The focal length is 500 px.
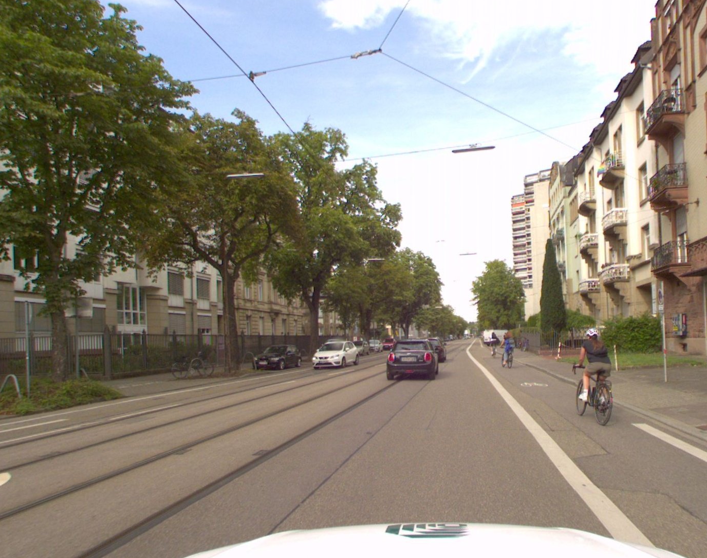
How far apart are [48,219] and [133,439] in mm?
10241

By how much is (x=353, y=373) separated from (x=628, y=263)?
19.5 m

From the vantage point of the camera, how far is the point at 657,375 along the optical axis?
13.7 meters

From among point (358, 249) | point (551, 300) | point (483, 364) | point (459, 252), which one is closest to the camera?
point (483, 364)

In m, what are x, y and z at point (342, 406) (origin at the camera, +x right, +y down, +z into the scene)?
(-0.18, 2.74, 10.64)

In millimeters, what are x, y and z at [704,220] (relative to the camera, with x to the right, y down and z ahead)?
(15080, -2517, 19890)

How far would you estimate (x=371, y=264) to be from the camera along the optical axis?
178 feet

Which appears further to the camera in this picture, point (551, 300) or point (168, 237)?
point (551, 300)

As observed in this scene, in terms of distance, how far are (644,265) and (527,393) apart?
1934 centimetres

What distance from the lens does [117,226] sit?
20333 millimetres

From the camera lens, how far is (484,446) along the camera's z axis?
6578 millimetres

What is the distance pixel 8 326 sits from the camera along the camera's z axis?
85.2 ft

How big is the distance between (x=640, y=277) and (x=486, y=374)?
15.5m

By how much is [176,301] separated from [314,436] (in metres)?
34.2

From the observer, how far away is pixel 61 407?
15.0 meters

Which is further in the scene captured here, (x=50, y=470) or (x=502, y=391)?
(x=502, y=391)

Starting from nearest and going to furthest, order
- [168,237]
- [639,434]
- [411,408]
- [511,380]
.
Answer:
[639,434]
[411,408]
[511,380]
[168,237]

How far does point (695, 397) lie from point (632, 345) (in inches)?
642

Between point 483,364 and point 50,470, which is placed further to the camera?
point 483,364

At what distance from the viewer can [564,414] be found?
9008 mm

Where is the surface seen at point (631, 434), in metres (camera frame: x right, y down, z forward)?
(4.32, 2.35, 7.02)

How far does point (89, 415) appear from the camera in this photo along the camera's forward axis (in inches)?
480

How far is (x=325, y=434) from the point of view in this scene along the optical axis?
7.58 metres
